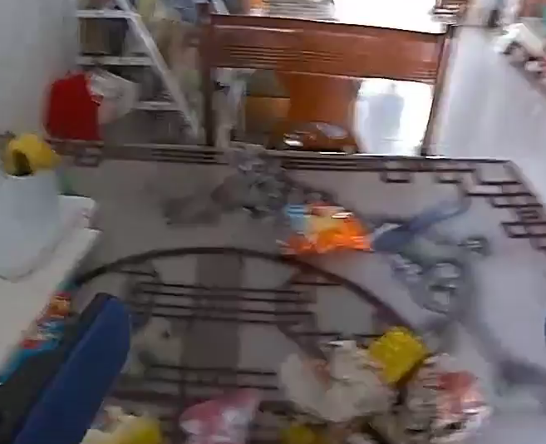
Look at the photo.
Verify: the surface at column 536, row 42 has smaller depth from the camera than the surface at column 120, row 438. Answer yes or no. No.
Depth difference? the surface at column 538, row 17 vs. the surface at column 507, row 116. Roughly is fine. It's 0.7 m farther away.
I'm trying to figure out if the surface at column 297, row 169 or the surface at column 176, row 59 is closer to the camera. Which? The closer one is the surface at column 297, row 169.
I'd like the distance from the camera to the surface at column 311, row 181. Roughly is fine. Estimated at 0.8 m.
